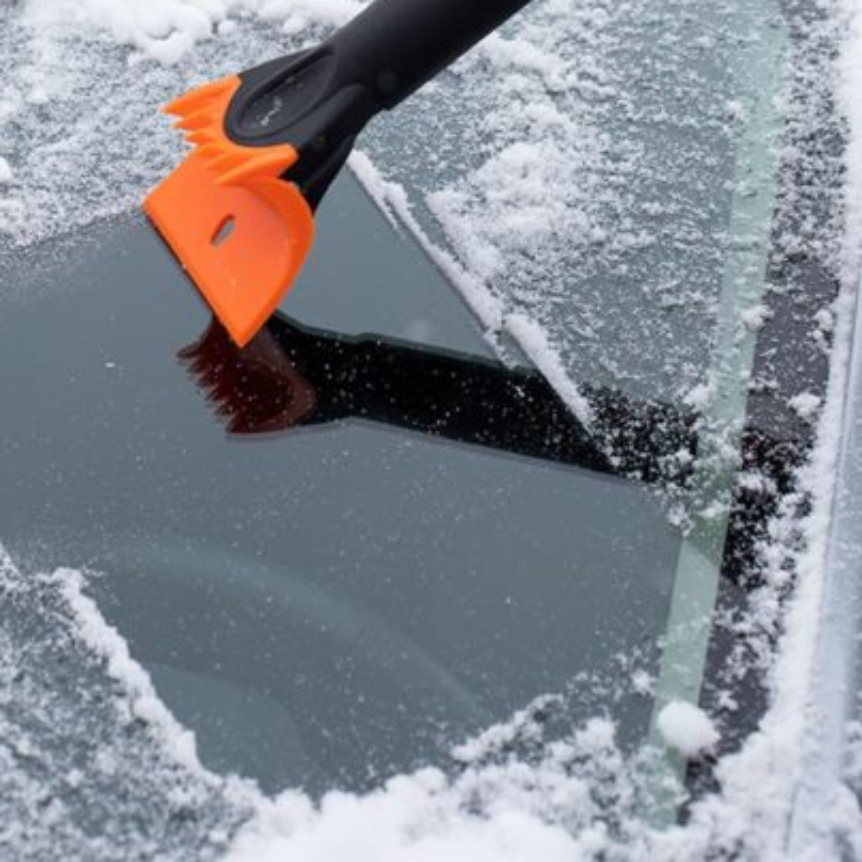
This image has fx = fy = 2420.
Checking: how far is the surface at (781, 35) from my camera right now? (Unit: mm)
1220 mm
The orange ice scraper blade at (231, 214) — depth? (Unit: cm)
108.8 cm
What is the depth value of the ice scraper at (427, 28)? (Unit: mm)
1062 mm
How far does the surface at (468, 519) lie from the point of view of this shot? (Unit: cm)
98.5 cm
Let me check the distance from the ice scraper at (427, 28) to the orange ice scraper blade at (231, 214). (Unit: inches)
4.8 in
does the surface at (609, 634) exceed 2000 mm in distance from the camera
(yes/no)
No
